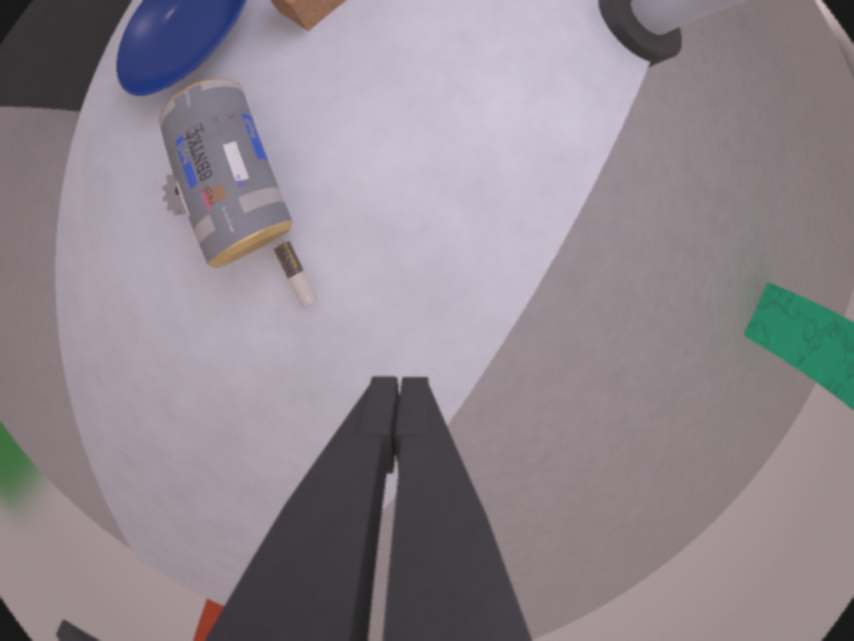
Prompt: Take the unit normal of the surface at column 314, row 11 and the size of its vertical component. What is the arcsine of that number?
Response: 0°

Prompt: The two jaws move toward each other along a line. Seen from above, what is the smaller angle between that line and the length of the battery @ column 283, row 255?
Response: 68°

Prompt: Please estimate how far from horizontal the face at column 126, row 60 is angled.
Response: 57°

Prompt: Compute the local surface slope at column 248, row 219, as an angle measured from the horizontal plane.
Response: 37°

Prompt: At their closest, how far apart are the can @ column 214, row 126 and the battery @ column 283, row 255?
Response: 0.4 centimetres

